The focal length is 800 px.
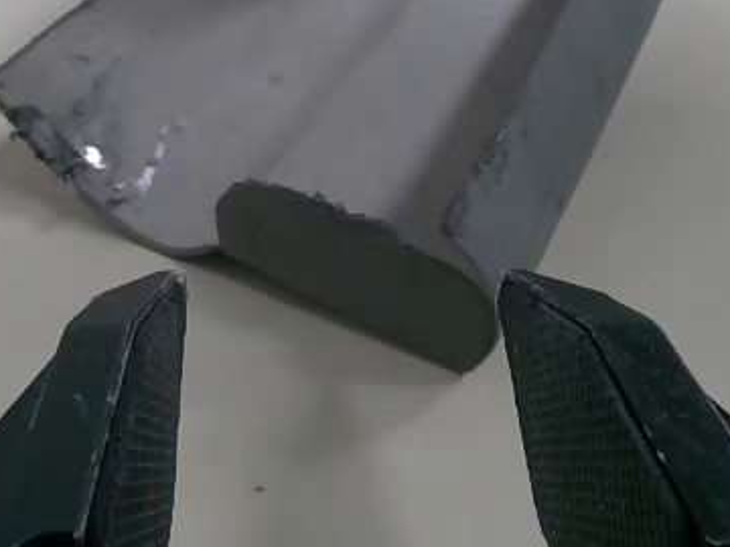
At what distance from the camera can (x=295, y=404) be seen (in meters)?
0.14

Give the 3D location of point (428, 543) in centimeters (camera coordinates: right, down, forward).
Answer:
(0.9, 4.0, 12.4)

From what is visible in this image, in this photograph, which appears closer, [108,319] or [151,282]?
[108,319]

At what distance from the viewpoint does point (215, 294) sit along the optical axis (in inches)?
6.23

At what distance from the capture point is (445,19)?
0.22m

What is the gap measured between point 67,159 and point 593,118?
0.374 ft

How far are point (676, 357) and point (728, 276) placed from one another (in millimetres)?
90

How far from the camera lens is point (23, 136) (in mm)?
172

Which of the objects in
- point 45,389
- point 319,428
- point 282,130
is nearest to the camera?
point 45,389

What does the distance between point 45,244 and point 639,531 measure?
0.449ft

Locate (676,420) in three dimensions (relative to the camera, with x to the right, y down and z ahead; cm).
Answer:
(2.6, 1.2, 7.1)

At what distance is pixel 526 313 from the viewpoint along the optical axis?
0.320ft

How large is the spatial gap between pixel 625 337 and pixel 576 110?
9.3 cm

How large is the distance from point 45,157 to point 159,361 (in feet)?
0.34

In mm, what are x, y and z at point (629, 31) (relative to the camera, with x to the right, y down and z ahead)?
(58, -53, 181)

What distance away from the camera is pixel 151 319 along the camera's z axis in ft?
0.29

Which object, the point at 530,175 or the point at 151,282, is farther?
the point at 530,175

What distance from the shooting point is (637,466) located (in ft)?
0.23

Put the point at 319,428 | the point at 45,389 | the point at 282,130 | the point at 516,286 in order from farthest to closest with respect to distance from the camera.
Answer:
1. the point at 282,130
2. the point at 319,428
3. the point at 516,286
4. the point at 45,389

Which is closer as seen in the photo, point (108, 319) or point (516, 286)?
point (108, 319)

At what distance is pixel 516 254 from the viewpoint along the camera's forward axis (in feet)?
0.48

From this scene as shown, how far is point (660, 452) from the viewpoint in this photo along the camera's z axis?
6.8 centimetres

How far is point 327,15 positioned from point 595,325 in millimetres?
162
